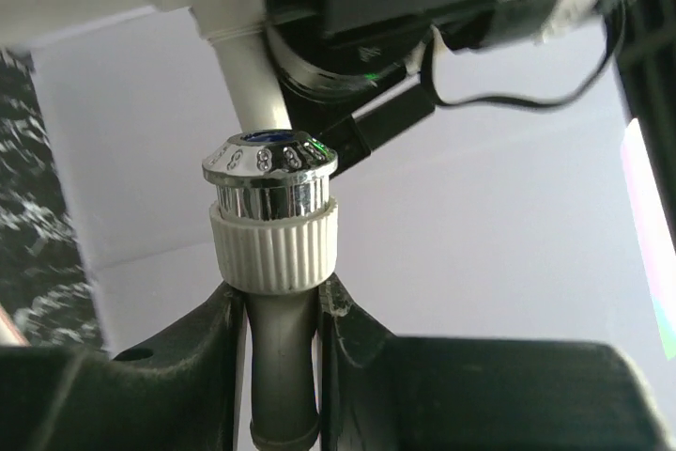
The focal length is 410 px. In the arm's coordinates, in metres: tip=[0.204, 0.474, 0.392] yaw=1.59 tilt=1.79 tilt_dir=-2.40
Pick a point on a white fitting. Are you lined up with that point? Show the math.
White fitting: at (275, 254)
Going straight down, the gripper lands: left of the picture
Error right in the picture ≈ -0.016 m, after correcting for the viewing angle (in raw pixels, the point is right of the landing spot)
Error up in the picture ≈ -0.043 m
Picture right, in the arm's axes = (cos(yaw), sin(yaw)) = (cos(1.59), sin(1.59)) = (-0.019, 1.000)
Picture up, in the arm's axes = (-sin(yaw), cos(yaw)) = (-1.000, -0.019)
Move = error right · picture right + error up · picture up = -0.016 · (-0.019, 1.000) + (-0.043) · (-1.000, -0.019) = (0.043, -0.015) m
New position = tip + move = (0.204, 0.474) + (0.043, -0.015) = (0.247, 0.459) m
Distance to move = √(0.043² + (-0.015)²) = 0.046 m
Lined up (within 0.02 m)? 0.046 ≥ 0.02, so no
